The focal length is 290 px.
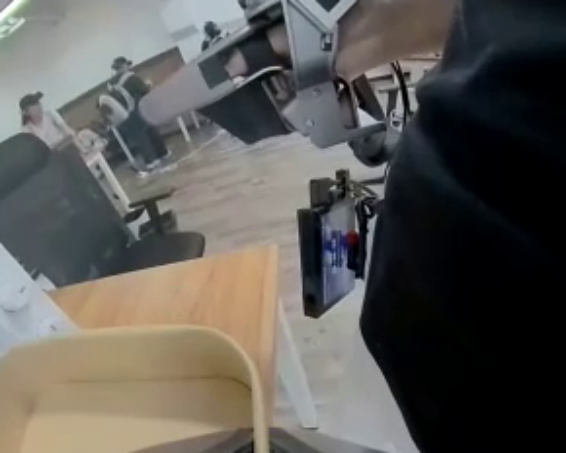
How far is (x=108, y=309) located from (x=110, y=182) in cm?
248.9

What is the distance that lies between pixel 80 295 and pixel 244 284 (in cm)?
39.7

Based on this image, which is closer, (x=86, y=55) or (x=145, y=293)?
(x=145, y=293)

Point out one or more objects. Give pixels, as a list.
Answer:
- container (94, 420)

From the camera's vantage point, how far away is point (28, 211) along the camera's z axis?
2.988 ft

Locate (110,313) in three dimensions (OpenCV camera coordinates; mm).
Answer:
(-319, 152, 472)

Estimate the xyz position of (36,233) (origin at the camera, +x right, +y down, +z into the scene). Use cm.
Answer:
(-94.3, -1.3, 92.4)

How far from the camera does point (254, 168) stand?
112.54 inches

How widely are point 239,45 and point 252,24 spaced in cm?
1.7

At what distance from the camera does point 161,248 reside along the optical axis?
1221mm

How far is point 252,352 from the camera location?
0.340 meters

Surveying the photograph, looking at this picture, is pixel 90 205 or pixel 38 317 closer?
pixel 38 317

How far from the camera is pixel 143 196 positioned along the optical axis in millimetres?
1263

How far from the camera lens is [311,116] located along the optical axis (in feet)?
0.705

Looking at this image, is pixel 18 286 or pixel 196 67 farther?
pixel 18 286

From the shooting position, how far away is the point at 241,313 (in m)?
0.400

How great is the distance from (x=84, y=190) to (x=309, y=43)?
1.341 metres

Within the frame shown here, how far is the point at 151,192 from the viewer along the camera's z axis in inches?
49.82
